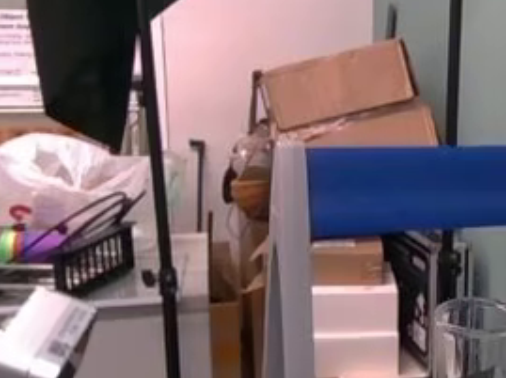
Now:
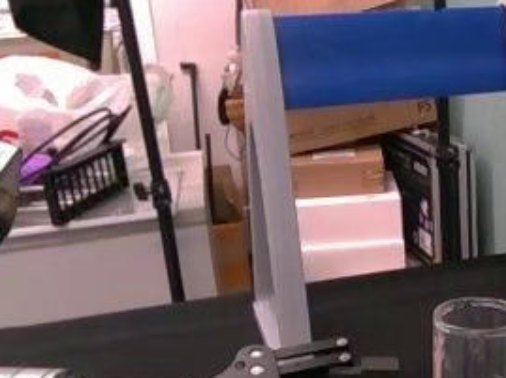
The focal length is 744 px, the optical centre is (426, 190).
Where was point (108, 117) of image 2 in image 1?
[122, 201]
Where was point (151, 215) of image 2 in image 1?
[155, 300]
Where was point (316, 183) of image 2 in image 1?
[316, 271]
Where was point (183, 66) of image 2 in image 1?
[192, 143]
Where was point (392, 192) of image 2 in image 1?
[389, 285]
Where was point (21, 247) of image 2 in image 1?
hidden
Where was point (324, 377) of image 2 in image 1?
out of view
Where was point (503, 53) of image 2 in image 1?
out of view
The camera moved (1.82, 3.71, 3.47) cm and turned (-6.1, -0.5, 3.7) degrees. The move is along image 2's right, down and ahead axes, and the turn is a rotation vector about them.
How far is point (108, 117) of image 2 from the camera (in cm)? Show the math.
Same point in image 1: (122, 201)
Lens distortion: small
Without the rotation = (122, 201) rotated by (6.1, 0.5, -3.7) degrees = (128, 141)
Disparity in y = 141 - 117 = 24 px
Pixels from centre = 141 - 190 = -49 px
Depth = (focal length × move down - pixels from centre × move ahead) / disparity = (744 × 3.71 - (-49) × 3.47) / 24 = (2760.24 - (-170.03)) / 24 = 2930.27 / 24 = 122.1 cm
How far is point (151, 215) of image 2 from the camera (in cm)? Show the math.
Same point in image 1: (155, 300)
Lens distortion: small
Without the rotation = (155, 300) rotated by (6.1, 0.5, -3.7) degrees = (170, 237)
Disparity in y = 237 - 215 = 22 px
Pixels from centre = 237 - 190 = 47 px
Depth = (focal length × move down - pixels from centre × move ahead) / disparity = (744 × 3.71 - 47 × 3.47) / 22 = (2760.24 - 163.09) / 22 = 2597.15 / 22 = 118.1 cm
